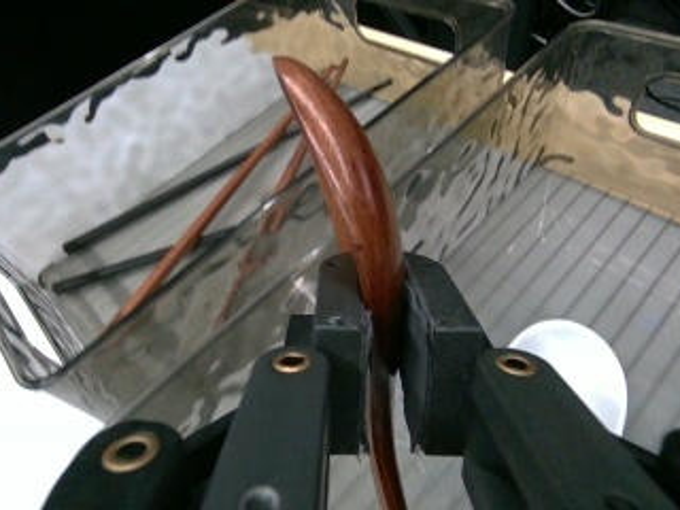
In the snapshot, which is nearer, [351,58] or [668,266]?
[668,266]

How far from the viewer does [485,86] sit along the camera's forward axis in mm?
239

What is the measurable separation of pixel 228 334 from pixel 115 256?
0.163 meters

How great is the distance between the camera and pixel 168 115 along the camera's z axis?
0.289 metres

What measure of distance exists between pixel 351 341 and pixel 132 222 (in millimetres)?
255

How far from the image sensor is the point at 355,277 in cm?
9.2

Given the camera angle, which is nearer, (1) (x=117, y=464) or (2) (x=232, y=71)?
(1) (x=117, y=464)

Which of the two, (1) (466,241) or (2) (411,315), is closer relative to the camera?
(2) (411,315)

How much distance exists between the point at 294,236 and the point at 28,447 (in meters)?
0.161

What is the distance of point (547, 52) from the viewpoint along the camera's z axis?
0.656ft

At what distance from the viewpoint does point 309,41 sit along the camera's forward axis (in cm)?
33.8

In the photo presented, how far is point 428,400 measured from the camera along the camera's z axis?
0.073m

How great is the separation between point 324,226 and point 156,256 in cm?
11.9

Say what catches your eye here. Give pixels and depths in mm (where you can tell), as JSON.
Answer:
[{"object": "bins", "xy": [540, 139], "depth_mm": 245}, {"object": "spoon", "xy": [349, 179]}]

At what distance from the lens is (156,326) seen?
154mm

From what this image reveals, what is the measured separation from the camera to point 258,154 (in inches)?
11.41

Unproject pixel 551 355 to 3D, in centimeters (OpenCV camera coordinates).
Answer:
(7.7, 3.7, 17.0)

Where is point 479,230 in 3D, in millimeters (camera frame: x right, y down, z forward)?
(71, -13, 239)
